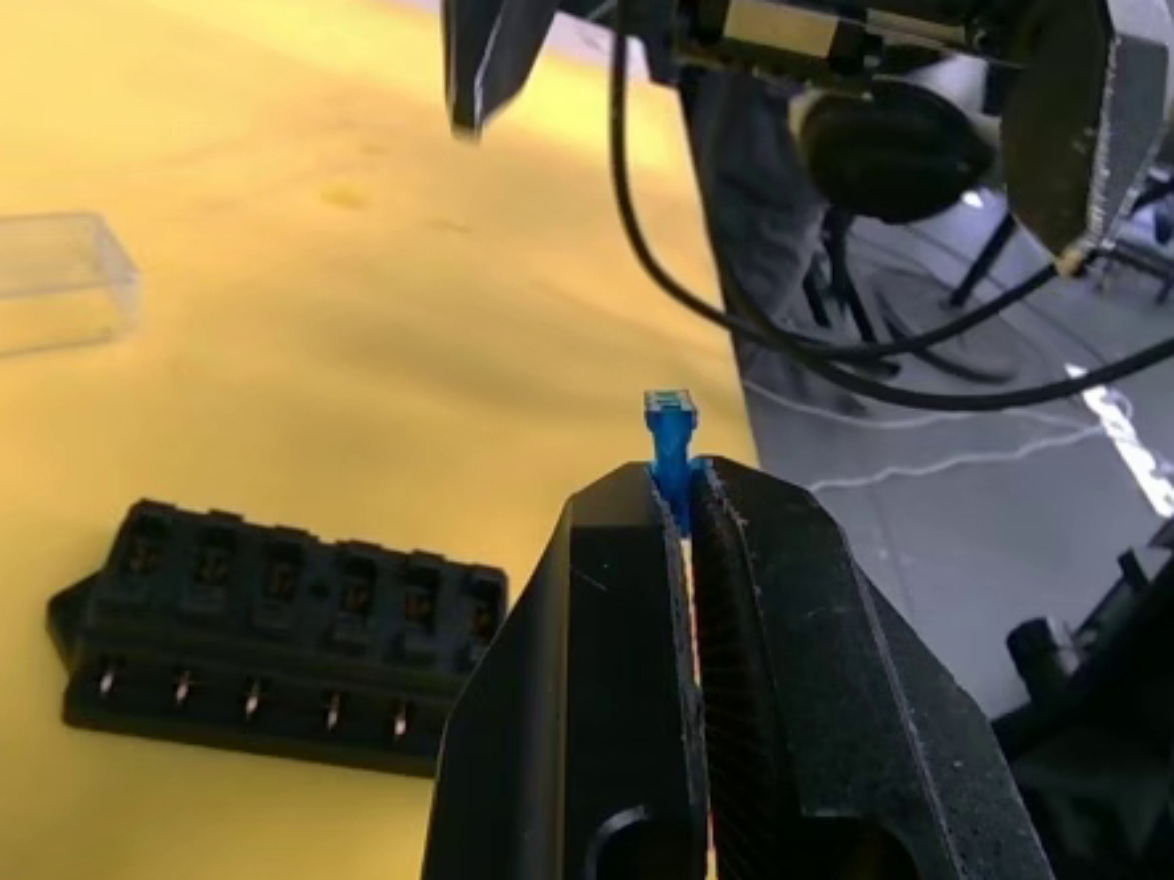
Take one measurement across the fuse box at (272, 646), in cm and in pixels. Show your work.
Real size ≈ 4.8 cm
Edges: (257, 754), (290, 529)
Size in the image = √((290 - 257)² + (754 - 529)²) = 227 px
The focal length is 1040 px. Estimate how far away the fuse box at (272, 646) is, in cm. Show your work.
Distance = focal length × real size / size in the image = 1040 × 4.8 / 227 = 22.0 cm
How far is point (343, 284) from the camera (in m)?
0.368
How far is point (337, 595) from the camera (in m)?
0.230
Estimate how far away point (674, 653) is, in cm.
6.6
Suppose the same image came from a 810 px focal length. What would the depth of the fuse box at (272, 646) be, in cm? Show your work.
Distance = focal length × real size / size in the image = 810 × 4.8 / 227 = 17.1 cm
